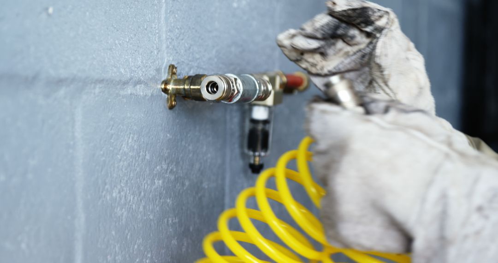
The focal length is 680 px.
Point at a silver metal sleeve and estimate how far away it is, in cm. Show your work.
Position in the image: (235, 88)
Endpoints: (200, 87), (271, 89)
Span in the image = sqrt((271 - 200)^2 + (89 - 87)^2) = 71 px
True span: about 6.3 cm
Distance = focal length * true span / span in the image = 680 * 6.3 / 71 = 60.3 cm
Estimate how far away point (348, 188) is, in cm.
50.0
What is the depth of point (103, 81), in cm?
56.0
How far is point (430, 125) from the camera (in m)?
0.519
